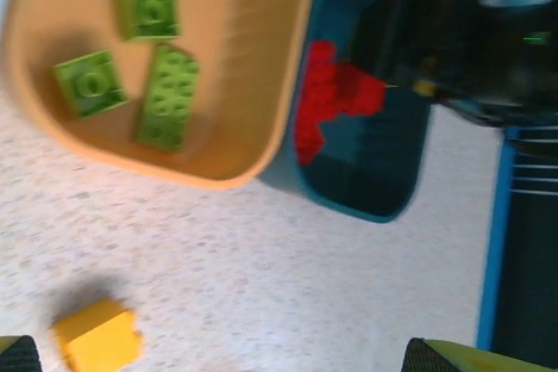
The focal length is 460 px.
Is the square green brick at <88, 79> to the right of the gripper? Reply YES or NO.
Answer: NO
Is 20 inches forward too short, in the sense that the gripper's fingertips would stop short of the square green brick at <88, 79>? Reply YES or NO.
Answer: NO
